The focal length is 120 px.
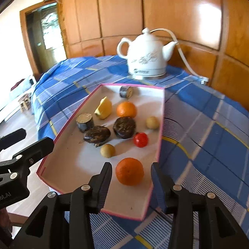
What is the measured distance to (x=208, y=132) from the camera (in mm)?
219

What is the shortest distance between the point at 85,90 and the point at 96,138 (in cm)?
24.9

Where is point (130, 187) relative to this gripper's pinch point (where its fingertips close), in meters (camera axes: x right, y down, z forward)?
(-0.001, 0.044, 0.029)

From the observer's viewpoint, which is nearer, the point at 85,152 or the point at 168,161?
the point at 168,161

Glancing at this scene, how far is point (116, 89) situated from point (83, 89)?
124 mm

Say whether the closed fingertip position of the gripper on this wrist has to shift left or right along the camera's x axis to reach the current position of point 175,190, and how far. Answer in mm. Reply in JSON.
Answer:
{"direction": "right", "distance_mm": 27}

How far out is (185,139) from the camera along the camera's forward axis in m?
0.20

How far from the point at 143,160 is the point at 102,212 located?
0.11m

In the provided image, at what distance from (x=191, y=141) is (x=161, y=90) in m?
0.15

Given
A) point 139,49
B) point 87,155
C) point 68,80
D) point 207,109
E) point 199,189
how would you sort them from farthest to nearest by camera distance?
point 68,80, point 139,49, point 207,109, point 87,155, point 199,189

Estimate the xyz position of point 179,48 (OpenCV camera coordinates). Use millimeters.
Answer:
(196, -289, 334)

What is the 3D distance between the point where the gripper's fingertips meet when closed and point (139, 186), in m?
0.05

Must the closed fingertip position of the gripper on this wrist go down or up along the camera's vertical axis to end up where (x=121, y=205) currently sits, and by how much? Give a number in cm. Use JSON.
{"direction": "down", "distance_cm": 6.5}

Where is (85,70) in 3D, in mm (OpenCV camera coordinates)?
(-216, -303, 581)

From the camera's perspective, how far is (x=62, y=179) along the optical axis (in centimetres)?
16.8

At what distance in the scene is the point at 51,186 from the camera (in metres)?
0.14

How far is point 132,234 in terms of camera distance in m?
0.11

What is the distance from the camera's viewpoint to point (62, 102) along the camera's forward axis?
325 mm

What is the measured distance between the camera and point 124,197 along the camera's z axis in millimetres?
144

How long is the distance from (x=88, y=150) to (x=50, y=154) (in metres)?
0.08

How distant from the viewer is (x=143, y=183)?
0.16 meters

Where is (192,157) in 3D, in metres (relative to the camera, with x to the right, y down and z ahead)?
(0.123, 0.057, 0.180)

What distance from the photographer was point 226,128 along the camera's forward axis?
0.722ft

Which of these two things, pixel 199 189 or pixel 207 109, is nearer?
pixel 199 189

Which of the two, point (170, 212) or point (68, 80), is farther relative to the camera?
point (68, 80)

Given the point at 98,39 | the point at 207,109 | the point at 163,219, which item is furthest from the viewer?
the point at 98,39
